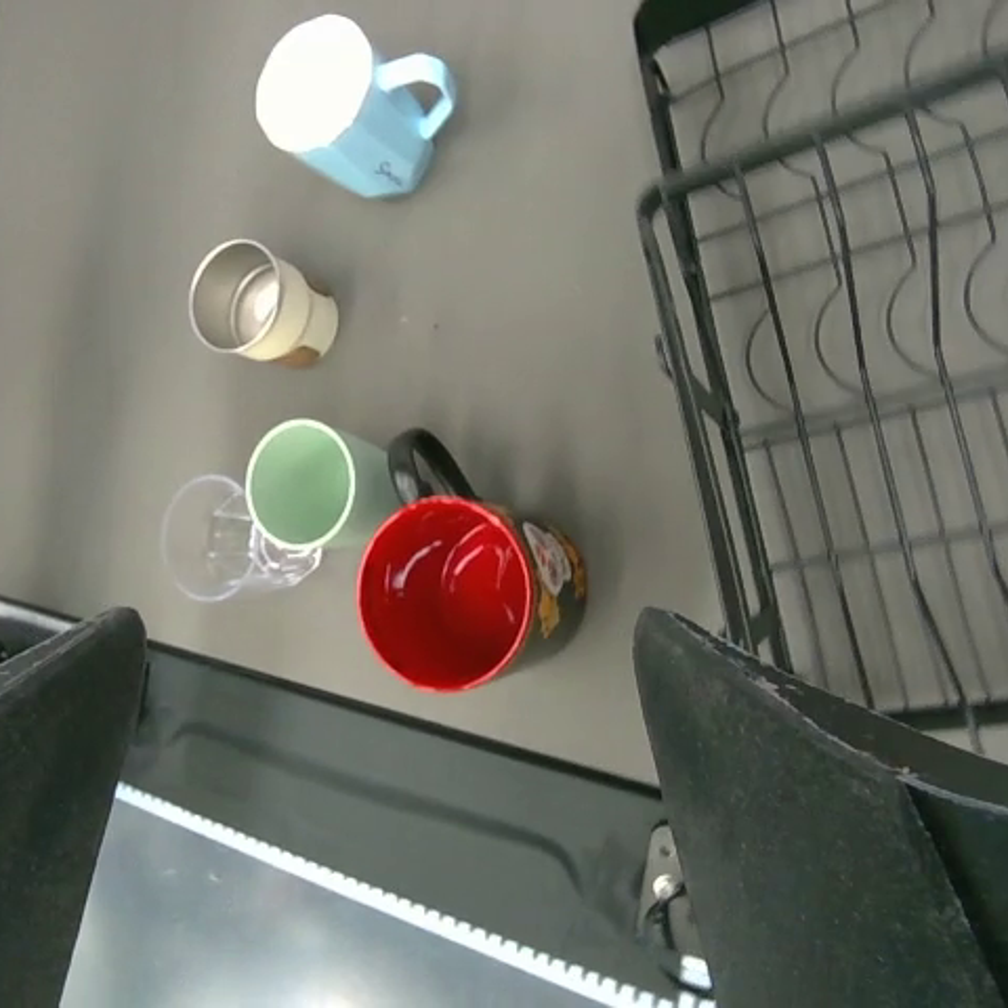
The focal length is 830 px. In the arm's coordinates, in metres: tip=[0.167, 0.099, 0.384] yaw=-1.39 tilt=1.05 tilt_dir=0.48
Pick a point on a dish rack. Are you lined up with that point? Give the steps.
Dish rack: pixel (862, 211)
Spot straight below the gripper: (688, 603)
Offset right in the image ≈ 0.100 m
Offset up in the image ≈ 0.210 m
Image right, in the arm's axes = (cos(yaw), sin(yaw)) = (cos(-1.39), sin(-1.39)) = (0.180, -0.984)
Image up, in the arm's axes = (-sin(yaw), cos(yaw)) = (0.984, 0.180)
Move = offset right * image right + offset up * image up = 0.100 * (0.180, -0.984) + 0.210 * (0.984, 0.180) = (0.225, -0.061) m
Goal = tip + move = (0.167, 0.099) + (0.225, -0.061) = (0.392, 0.038) m
Distance to move = sqrt(0.225^2 + (-0.061)^2) = 0.233 m
Lined up (within 0.02 m)? 0.233 >= 0.02, so no
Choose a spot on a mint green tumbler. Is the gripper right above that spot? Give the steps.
Mint green tumbler: pixel (316, 481)
Spot straight below the gripper: (688, 603)
Offset right in the image ≈ -0.234 m
Offset up in the image ≈ 0.080 m
Image right, in the arm's axes = (cos(yaw), sin(yaw)) = (cos(-1.39), sin(-1.39)) = (0.180, -0.984)
Image up, in the arm's axes = (-sin(yaw), cos(yaw)) = (0.984, 0.180)
Move = offset right * image right + offset up * image up = -0.234 * (0.180, -0.984) + 0.080 * (0.984, 0.180) = (0.037, 0.245) m
Goal = tip + move = (0.167, 0.099) + (0.037, 0.245) = (0.204, 0.344) m
Distance to move = sqrt(0.037^2 + 0.245^2) = 0.248 m
Lined up (within 0.02 m)? 0.248 >= 0.02, so no
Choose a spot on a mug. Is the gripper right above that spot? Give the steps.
Mug: pixel (334, 106)
Spot straight below the gripper: (688, 603)
Offset right in the image ≈ -0.175 m
Offset up in the image ≈ 0.293 m
Image right, in the arm's axes = (cos(yaw), sin(yaw)) = (cos(-1.39), sin(-1.39)) = (0.180, -0.984)
Image up, in the arm's axes = (-sin(yaw), cos(yaw)) = (0.984, 0.180)
Move = offset right * image right + offset up * image up = -0.175 * (0.180, -0.984) + 0.293 * (0.984, 0.180) = (0.257, 0.225) m
Goal = tip + move = (0.167, 0.099) + (0.257, 0.225) = (0.424, 0.324) m
Distance to move = sqrt(0.257^2 + 0.225^2) = 0.342 m
Lined up (within 0.02 m)? 0.342 >= 0.02, so no
